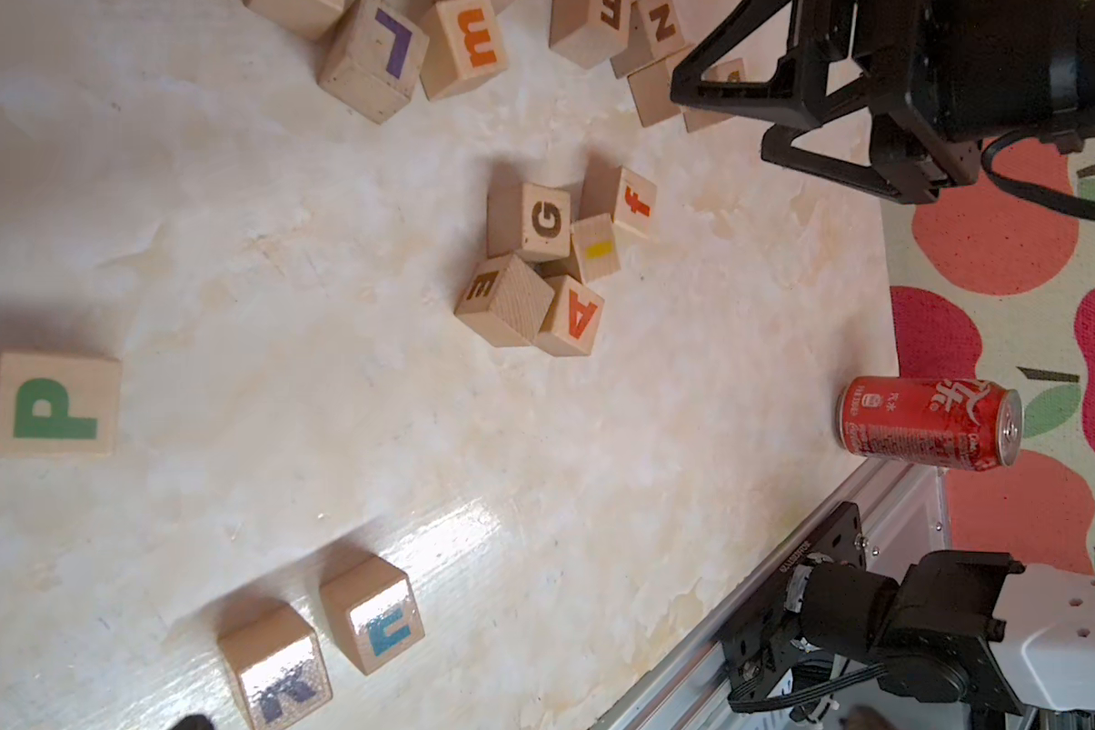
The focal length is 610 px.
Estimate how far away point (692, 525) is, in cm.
41.0
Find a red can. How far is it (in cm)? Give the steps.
Location: (950, 421)
Edge pixels: (926, 463), (932, 380)
Span in the image = sqrt((932 - 926)**2 + (463 - 380)**2) = 83 px
Real span ~ 6.0 cm
Depth = focal length * real span / span in the image = 610 * 6.0 / 83 = 44.1 cm
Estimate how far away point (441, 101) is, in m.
0.28
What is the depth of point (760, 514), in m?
0.46
